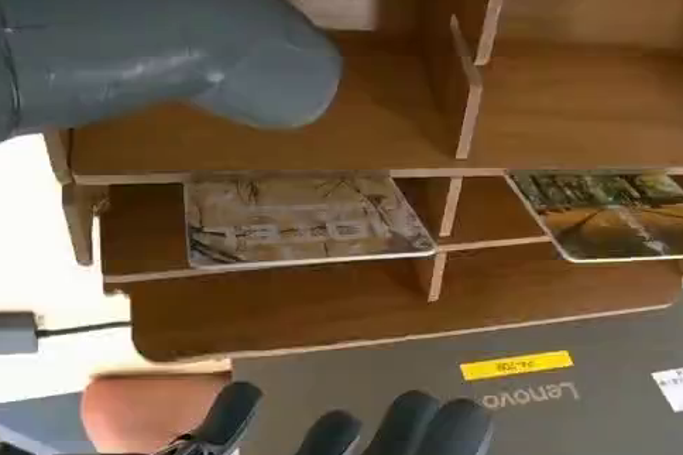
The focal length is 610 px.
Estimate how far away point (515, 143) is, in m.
0.17
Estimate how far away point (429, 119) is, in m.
0.17
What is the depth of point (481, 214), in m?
0.19
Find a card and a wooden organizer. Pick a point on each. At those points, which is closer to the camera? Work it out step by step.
Card: at (264, 221), depth ≈ 13.9 cm
Wooden organizer: at (551, 68), depth ≈ 19.5 cm
Comparison: 13.9 < 19.5
Closer: card
